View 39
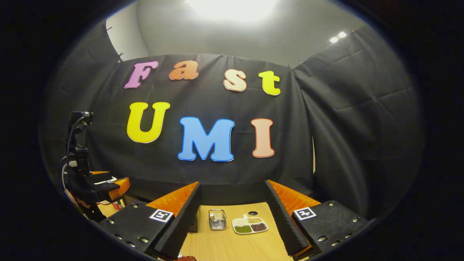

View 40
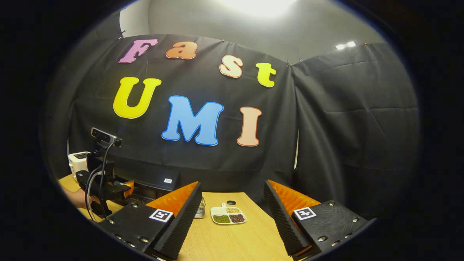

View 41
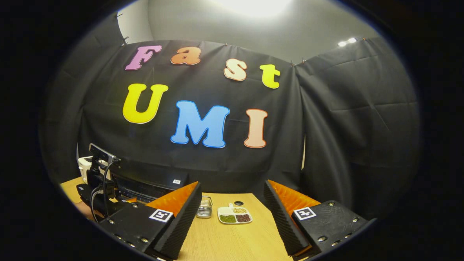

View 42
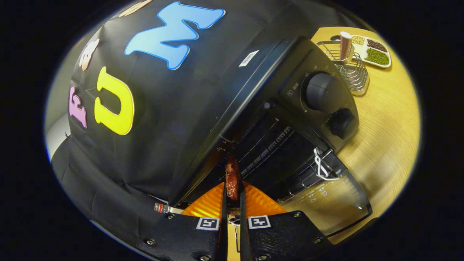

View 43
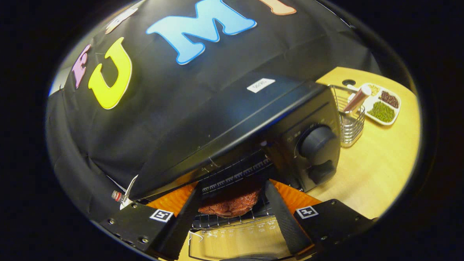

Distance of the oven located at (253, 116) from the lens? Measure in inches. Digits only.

3.4

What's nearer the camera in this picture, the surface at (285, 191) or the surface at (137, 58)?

surface at (285, 191)

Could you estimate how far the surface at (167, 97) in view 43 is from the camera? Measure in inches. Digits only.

14.6

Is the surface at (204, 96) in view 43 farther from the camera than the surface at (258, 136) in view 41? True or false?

false

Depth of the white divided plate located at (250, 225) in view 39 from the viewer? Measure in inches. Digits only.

16.2

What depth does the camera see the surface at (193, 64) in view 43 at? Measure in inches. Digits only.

13.5

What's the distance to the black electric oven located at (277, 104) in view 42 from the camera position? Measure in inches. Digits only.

3.2

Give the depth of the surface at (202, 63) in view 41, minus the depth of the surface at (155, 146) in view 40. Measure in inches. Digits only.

5.9

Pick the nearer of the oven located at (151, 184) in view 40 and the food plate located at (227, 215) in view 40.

oven

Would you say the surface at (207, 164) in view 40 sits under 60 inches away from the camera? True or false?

true

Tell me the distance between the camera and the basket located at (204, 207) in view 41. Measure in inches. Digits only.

17.7

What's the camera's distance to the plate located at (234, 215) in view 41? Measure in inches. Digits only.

17.9

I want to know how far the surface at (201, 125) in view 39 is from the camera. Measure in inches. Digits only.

29.2

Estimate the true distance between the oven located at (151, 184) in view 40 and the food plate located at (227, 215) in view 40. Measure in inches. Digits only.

13.9

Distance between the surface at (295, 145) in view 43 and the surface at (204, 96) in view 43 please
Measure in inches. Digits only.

14.0

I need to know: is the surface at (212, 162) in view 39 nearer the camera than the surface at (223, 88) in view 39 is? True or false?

true

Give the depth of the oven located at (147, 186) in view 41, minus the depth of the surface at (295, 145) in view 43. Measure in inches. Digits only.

10.1

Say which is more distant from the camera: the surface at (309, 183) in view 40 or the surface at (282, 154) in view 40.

surface at (282, 154) in view 40

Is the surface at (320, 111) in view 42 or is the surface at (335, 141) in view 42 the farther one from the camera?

surface at (335, 141) in view 42

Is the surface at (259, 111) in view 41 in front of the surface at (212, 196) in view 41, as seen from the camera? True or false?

false

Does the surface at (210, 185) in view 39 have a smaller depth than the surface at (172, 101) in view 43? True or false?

false

